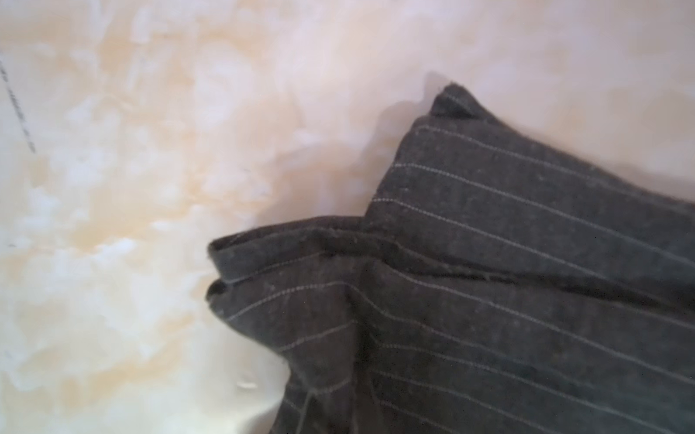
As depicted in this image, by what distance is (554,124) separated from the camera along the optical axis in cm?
11.6

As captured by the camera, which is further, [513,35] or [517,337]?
[513,35]

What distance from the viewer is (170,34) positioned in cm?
12.1

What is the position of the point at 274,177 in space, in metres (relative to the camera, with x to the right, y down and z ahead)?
(-0.030, -0.015, 0.117)

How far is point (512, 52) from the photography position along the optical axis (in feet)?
0.383

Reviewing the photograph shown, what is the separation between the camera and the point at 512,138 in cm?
10.4

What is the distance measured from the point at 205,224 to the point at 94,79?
0.247ft

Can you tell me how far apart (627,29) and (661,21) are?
0.50 inches

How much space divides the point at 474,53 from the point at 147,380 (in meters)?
0.178

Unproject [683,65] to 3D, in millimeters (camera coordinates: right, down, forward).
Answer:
(127, -54, 118)

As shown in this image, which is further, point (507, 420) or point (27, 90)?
point (27, 90)

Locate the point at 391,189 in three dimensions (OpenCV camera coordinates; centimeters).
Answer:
(1.5, -0.9, 10.4)

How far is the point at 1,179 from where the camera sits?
4.72 inches

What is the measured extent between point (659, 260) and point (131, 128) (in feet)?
0.650

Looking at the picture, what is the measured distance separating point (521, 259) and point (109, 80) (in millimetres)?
173

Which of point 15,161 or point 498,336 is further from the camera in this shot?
point 15,161

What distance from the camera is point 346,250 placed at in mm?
101

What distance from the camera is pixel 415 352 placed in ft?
0.332

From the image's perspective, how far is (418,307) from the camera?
0.098 m

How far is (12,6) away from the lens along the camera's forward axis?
4.82 inches
